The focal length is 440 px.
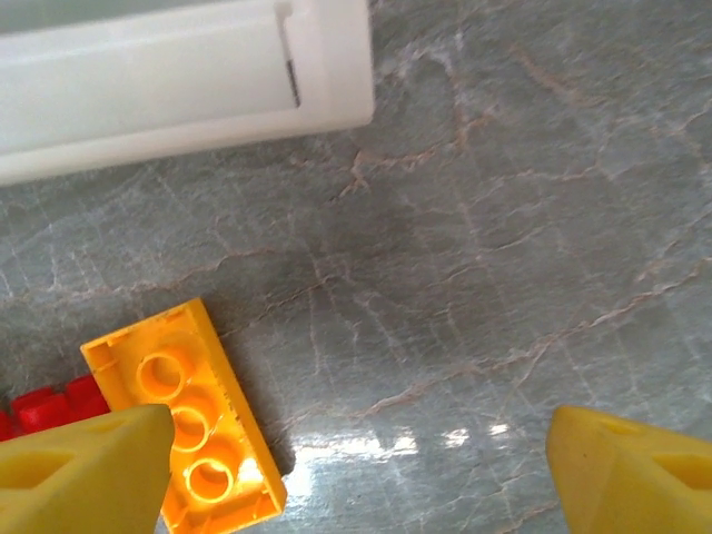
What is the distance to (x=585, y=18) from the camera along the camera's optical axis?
11.9 centimetres

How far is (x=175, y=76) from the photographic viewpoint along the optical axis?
0.267 ft

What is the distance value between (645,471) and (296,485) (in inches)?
3.91

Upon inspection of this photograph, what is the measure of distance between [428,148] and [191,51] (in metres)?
0.067

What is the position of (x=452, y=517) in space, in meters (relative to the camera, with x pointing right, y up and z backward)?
(0.028, -0.079, -0.134)

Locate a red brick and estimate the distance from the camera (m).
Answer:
[39, 406], 0.122 m

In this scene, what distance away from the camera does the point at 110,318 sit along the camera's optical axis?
12.7cm

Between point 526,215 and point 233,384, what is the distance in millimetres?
96

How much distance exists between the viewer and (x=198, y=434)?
0.394 ft

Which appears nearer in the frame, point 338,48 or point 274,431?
point 338,48

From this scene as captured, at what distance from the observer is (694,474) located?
0.072 m

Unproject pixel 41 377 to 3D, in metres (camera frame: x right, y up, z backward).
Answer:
(-0.096, -0.034, -0.129)

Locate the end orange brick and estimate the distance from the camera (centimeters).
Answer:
(184,417), 12.0 centimeters

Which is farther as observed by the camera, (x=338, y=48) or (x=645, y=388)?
(x=645, y=388)

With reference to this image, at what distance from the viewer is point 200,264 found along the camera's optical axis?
12.6 cm

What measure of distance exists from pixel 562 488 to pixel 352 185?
8.9cm

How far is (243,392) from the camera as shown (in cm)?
13.0

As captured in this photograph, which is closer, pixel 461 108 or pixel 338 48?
pixel 338 48

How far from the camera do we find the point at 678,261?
126mm
